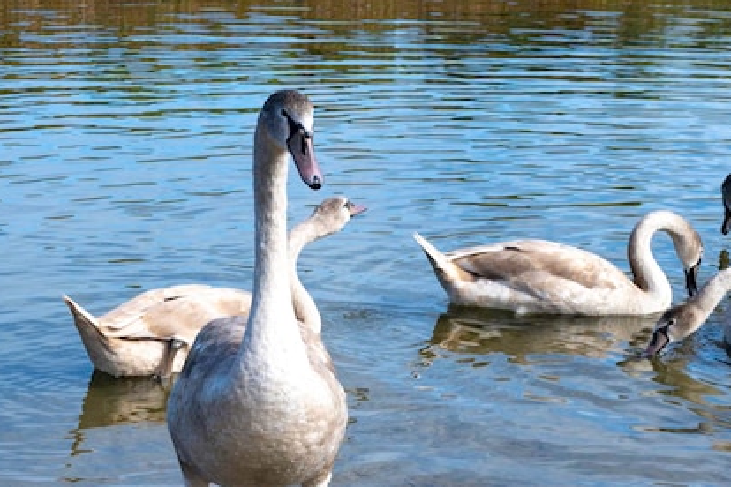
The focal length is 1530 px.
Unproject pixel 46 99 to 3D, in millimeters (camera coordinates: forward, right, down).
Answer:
(21708, -4539, -2053)

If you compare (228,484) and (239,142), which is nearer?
(228,484)

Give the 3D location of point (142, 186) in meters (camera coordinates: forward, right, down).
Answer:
(16.41, -2.40, -0.62)

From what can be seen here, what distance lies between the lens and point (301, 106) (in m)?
6.12

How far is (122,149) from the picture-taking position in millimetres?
18252

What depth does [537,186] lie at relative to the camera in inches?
647

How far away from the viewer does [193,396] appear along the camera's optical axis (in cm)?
651

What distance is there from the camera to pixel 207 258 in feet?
44.7

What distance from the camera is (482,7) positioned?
33162mm

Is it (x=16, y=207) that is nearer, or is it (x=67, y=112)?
(x=16, y=207)

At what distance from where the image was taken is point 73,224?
48.3 ft

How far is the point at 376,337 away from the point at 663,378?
2.18m

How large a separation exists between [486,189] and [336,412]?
10006mm

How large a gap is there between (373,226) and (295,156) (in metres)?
8.84

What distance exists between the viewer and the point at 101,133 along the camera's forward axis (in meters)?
19.3

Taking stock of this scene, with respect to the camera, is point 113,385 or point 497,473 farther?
point 113,385

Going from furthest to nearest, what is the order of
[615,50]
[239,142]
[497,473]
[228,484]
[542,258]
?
[615,50], [239,142], [542,258], [497,473], [228,484]

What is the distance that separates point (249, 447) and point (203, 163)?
1147 cm

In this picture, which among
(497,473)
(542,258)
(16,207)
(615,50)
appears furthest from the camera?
(615,50)

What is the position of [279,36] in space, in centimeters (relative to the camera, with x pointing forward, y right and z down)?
(2803, -156, -379)

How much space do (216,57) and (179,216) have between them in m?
10.7

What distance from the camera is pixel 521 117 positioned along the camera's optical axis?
2024 centimetres

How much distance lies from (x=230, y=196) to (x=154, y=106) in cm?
567
